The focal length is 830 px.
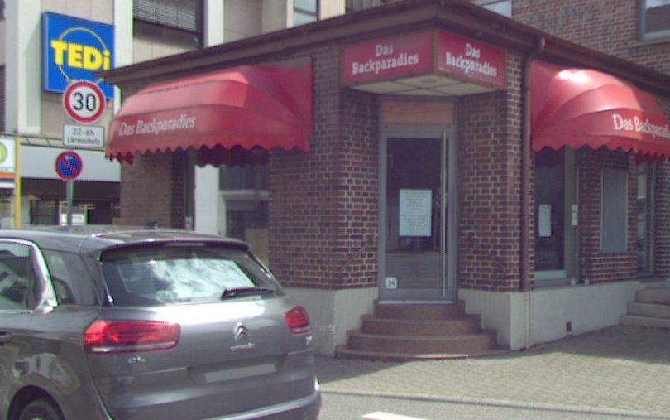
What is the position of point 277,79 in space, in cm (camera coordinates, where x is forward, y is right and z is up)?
(1045, -71, 158)

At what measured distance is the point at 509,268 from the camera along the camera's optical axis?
10.2 meters

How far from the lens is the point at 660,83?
42.7 ft

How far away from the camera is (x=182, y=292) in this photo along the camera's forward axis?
4.08 metres

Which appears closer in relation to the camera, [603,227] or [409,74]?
[409,74]

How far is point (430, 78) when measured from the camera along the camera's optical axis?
9567mm

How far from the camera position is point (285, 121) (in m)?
10.3

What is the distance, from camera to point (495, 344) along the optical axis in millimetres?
10259

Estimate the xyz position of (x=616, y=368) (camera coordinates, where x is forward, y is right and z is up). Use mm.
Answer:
(8922, 3104, -1686)

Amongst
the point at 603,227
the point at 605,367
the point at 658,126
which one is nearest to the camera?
the point at 605,367

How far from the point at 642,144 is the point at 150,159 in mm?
7249

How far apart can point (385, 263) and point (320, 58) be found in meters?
2.72

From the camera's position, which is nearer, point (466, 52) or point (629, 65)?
point (466, 52)

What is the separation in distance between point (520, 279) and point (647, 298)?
3.30 metres

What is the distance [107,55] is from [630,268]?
16.1 meters

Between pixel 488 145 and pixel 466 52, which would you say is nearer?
pixel 466 52

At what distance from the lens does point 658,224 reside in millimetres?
13651

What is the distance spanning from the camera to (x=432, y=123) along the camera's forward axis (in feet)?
35.5

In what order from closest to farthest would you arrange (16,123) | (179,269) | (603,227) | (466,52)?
(179,269) < (466,52) < (603,227) < (16,123)

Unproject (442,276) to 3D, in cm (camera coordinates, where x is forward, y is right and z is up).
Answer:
(1076, 141, -85)

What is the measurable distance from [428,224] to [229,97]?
9.88ft

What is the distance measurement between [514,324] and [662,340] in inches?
83.1

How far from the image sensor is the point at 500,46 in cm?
1014
